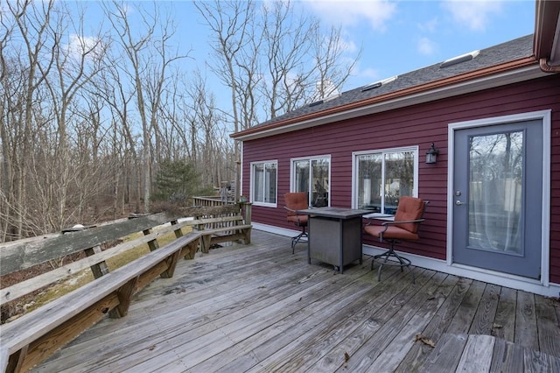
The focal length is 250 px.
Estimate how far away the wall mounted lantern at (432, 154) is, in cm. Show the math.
Endpoints: (433, 142), (429, 164)
Real span ≈ 30.6 cm
Span in pixels = √((433 - 429)² + (164 - 142)²) = 22 px
Depth = focal length × real span / span in pixels = 250 × 30.6 / 22 = 347.7 cm
